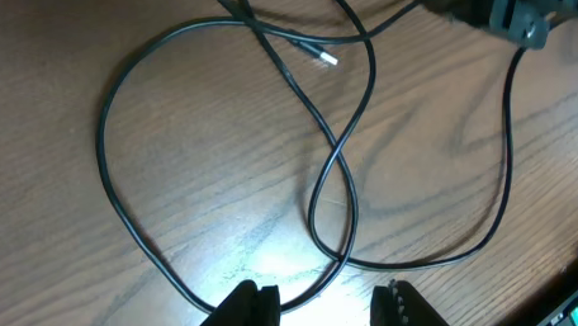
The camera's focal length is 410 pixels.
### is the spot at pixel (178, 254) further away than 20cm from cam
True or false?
True

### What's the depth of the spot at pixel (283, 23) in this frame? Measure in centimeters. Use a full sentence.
The estimated depth of the spot at pixel (283, 23) from the camera is 28.8cm.

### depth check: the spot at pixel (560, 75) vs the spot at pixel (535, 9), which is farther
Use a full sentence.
Looking at the spot at pixel (560, 75) and the spot at pixel (535, 9), the one further back is the spot at pixel (560, 75).

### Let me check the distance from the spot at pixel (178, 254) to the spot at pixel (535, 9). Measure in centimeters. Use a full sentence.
The straight-line distance between the spot at pixel (178, 254) and the spot at pixel (535, 9) is 27.4cm.

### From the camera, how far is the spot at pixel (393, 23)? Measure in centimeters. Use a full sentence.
The camera's distance to the spot at pixel (393, 23) comes out to 30.6cm.

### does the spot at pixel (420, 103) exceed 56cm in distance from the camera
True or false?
False

